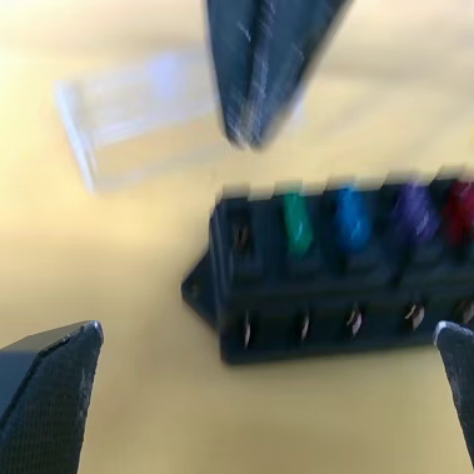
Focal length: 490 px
How wide is the blue fuse, for grasping purposes?
~10 mm
the depth at the blue fuse?
~138 mm
Compute the depth of the black fuse box in camera coordinates.
~140 mm
